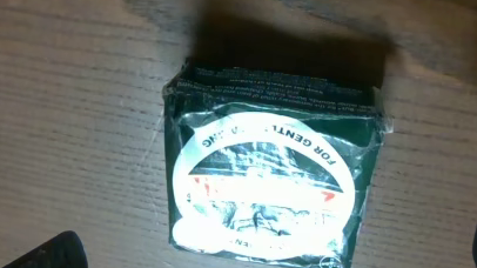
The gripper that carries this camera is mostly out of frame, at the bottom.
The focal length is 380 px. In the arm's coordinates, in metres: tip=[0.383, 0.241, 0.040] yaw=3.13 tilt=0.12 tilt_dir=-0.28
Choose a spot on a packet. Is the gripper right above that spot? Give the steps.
Packet: pixel (276, 134)
Going straight down, the gripper lands at: (278, 202)
Error right in the image: about 0.000 m
Error up in the image: about 0.023 m
Image right, in the arm's axes = (cos(yaw), sin(yaw)) = (cos(3.13), sin(3.13)) = (-1.000, 0.012)
Image up, in the arm's axes = (-sin(yaw), cos(yaw)) = (-0.012, -1.000)
Move = error right * image right + error up * image up = 0.000 * (-1.000, 0.012) + 0.023 * (-0.012, -1.000) = (0.000, -0.023) m
Goal = tip + move = (0.383, 0.241) + (0.000, -0.023) = (0.383, 0.218) m
Length of the move = sqrt(0.000^2 + (-0.023)^2) = 0.023 m
Lined up (within 0.02 m)? 0.023 >= 0.02, so no
